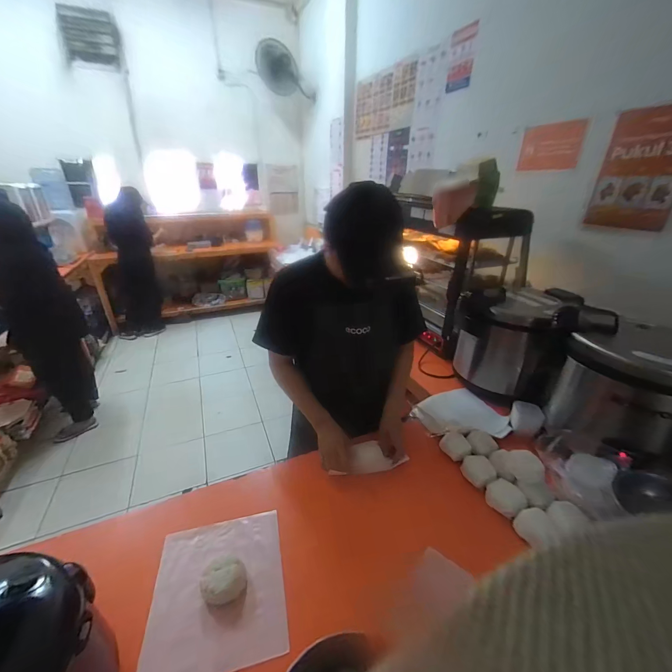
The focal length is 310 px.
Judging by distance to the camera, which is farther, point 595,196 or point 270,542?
point 595,196

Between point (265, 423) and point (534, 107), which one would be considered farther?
point (265, 423)

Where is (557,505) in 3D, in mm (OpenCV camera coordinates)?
(507, 388, 718)

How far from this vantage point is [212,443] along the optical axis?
2.11m

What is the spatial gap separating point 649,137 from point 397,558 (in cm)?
143.7

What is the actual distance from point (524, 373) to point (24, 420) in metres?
2.74

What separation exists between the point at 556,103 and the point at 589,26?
0.729 ft

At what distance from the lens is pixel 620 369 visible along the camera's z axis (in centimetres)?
79.9

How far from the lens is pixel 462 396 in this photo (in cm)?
120.8

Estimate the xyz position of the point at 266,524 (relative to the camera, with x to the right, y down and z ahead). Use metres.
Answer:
(-0.163, 0.441, 0.732)

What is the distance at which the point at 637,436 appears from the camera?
0.82m

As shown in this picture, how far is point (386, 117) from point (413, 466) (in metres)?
2.46

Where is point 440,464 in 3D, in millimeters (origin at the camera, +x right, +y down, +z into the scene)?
(289, 354, 866)

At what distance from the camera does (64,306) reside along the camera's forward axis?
2083 millimetres

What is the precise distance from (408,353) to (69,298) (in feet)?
7.58

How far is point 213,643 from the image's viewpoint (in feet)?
1.82

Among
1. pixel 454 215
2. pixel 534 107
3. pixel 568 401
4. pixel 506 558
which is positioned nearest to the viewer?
pixel 506 558

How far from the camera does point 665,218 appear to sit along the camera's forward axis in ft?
3.13

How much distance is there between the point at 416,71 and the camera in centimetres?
189.5

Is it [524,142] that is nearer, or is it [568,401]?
[568,401]

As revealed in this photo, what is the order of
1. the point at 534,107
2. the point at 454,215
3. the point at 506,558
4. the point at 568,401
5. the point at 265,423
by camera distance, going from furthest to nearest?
1. the point at 265,423
2. the point at 534,107
3. the point at 454,215
4. the point at 568,401
5. the point at 506,558

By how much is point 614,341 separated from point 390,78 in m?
2.24

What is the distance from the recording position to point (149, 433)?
84.94 inches
